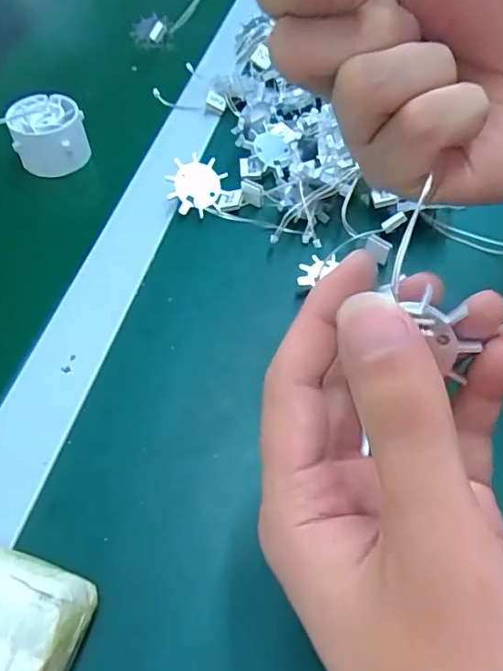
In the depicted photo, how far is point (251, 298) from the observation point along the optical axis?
316mm

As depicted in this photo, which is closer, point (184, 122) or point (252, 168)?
point (252, 168)

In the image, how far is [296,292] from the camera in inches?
12.44

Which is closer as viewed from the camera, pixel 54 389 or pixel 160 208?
pixel 54 389

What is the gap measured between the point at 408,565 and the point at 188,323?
0.210 meters

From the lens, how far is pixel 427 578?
113 mm

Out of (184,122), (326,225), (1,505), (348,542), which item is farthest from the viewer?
(184,122)

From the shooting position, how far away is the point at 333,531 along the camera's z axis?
0.463 feet

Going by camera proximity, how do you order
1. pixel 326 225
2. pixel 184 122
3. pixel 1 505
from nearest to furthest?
pixel 1 505, pixel 326 225, pixel 184 122

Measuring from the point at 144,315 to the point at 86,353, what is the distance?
0.039 meters

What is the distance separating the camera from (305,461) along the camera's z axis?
6.00 inches

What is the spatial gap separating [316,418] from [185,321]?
0.162 metres

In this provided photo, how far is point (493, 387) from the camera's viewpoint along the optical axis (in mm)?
166

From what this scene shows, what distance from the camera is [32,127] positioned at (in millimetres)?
362

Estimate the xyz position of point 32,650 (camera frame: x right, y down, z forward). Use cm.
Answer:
(-7.6, 11.0, 18.3)

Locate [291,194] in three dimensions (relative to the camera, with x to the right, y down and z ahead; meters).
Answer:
(0.026, -0.091, 0.341)

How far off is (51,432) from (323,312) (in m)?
0.166

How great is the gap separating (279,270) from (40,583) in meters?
0.210

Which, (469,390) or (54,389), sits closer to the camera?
(469,390)

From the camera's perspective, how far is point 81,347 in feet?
0.950

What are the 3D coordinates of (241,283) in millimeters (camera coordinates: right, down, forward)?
(-6, -32, 323)

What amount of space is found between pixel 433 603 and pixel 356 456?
6.8cm

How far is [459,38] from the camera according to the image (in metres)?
0.169
